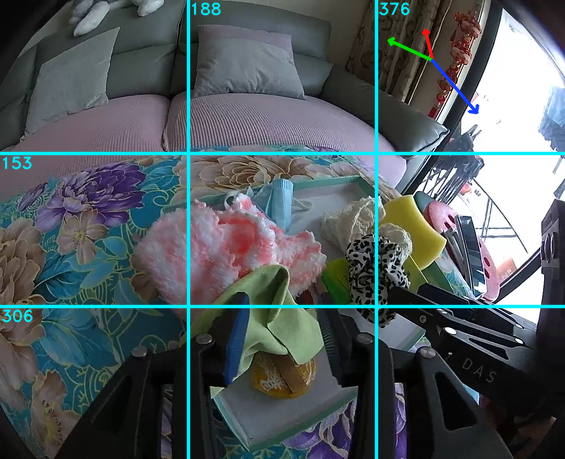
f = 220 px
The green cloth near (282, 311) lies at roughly 144 mm from the camera.
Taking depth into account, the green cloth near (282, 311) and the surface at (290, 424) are 101 mm apart.
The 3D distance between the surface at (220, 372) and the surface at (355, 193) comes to 326 mm.
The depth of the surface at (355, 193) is 330 mm.
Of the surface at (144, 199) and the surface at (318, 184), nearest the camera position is the surface at (144, 199).
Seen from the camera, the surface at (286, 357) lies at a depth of 151 mm.
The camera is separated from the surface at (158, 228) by 120 mm.
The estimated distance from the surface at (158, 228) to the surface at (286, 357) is 129 mm.
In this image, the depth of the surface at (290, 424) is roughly 130 mm.
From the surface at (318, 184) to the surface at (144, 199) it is 234 mm.
